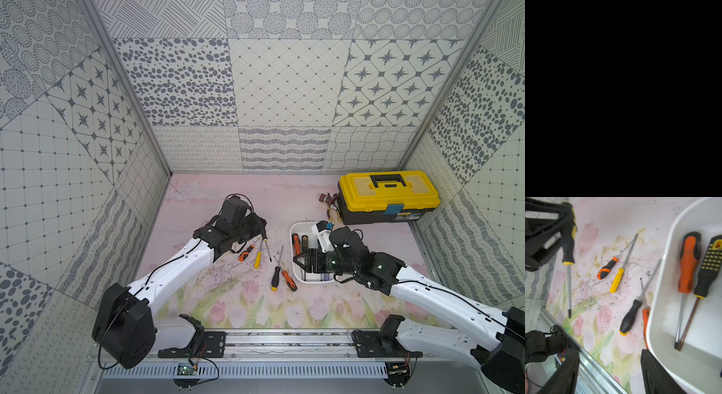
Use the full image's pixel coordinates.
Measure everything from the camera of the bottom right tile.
How far does the black-and-yellow screwdriver @ (568,243) sit from the storage box @ (665,286), in mm? Leave out the unit.
Answer:
171
How much is the distance from the spot at pixel (680,357) to the spot at pixel (692,315), in mm? Leave out the unit.
Answer:
71
Let me know the depth of the black-and-yellow screwdriver @ (568,243). Answer in mm. Leave out the unit.
Answer:
145
Is the spot at pixel (599,289) nearer to the point the photo was taken from than the storage box @ (665,286)?
Answer:
No
What is the distance between the camera and the spot at pixel (696,375), in mm? Leave out the unit.
Answer:
179
